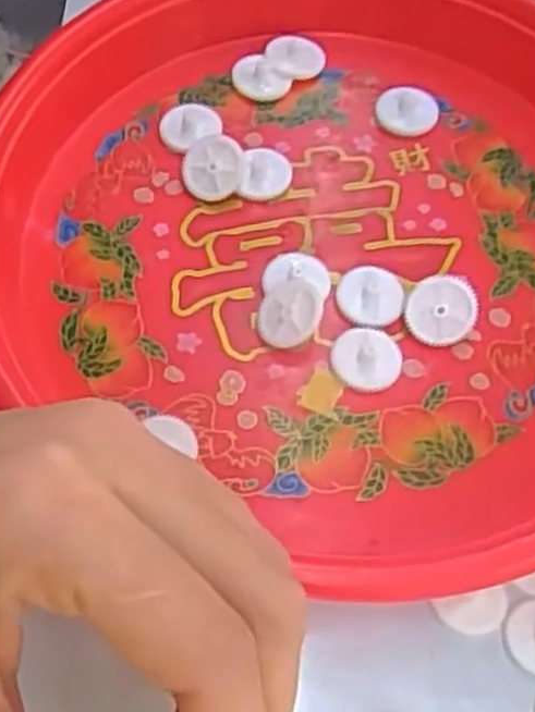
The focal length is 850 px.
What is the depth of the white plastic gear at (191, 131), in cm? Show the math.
Edge pixels: (161, 141), (216, 112)
Physical span ~ 2.3 cm
Span in pixels = sqrt((216 - 161)**2 + (141 - 112)**2) = 62 px
Distance = focal length * physical span / span in pixels = 850 * 2.3 / 62 = 31.5 cm
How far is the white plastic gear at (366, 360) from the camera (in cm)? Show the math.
Edge pixels: (329, 360), (402, 360)
Physical span ~ 2.3 cm
Span in pixels = 402 - 329 = 73 px
Distance = focal length * physical span / span in pixels = 850 * 2.3 / 73 = 26.8 cm
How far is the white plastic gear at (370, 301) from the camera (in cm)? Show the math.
Edge pixels: (334, 297), (405, 297)
Physical span ~ 2.3 cm
Span in pixels = 405 - 334 = 71 px
Distance = focal length * physical span / span in pixels = 850 * 2.3 / 71 = 27.5 cm
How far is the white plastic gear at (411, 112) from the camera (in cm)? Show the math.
Edge pixels: (374, 112), (439, 112)
Physical span ~ 2.4 cm
Span in pixels = 439 - 374 = 65 px
Distance = focal length * physical span / span in pixels = 850 * 2.4 / 65 = 31.4 cm
